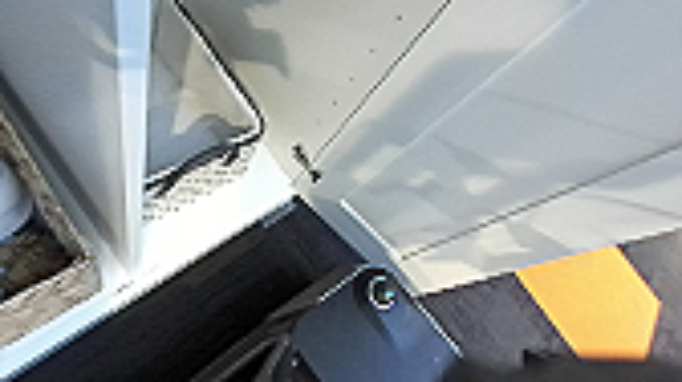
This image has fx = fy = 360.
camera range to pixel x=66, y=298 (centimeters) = 52.0
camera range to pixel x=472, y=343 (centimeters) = 102.1
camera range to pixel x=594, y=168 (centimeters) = 41.7
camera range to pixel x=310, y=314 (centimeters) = 59.6
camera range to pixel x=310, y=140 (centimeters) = 68.4
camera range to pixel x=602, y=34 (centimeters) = 34.2
